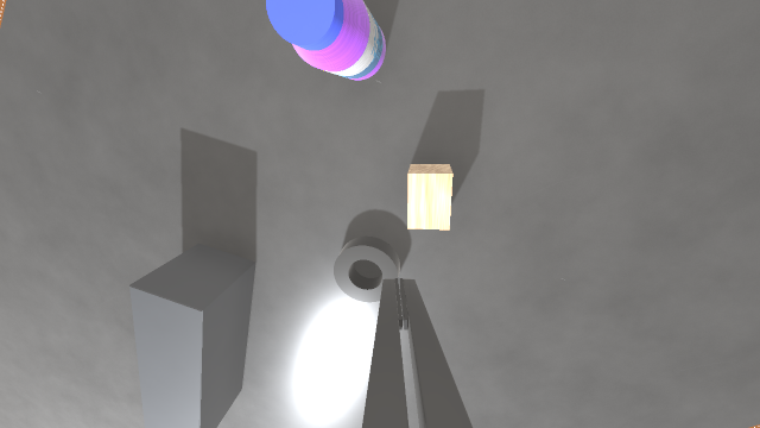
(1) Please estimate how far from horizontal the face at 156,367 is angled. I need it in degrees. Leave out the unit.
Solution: 0
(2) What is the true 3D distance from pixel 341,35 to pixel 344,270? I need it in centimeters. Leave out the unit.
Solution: 18.6
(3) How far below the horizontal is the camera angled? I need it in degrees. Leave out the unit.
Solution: 67
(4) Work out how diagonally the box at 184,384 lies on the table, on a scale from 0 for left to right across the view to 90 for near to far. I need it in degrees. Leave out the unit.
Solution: 75
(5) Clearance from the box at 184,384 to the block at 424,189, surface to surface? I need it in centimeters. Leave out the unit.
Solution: 17.2
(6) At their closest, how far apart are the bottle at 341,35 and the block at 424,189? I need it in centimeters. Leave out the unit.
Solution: 7.3
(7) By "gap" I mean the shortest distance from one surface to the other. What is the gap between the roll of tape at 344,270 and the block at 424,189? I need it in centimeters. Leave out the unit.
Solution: 3.7
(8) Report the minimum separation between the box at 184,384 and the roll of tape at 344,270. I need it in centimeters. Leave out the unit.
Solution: 9.2
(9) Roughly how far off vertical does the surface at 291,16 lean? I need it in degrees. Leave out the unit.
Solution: 90
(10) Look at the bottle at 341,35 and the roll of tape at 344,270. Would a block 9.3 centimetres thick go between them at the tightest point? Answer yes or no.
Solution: yes
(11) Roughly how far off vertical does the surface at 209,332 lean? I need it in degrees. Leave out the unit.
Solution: 0
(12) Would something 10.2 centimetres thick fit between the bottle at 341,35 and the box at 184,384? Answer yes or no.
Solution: yes
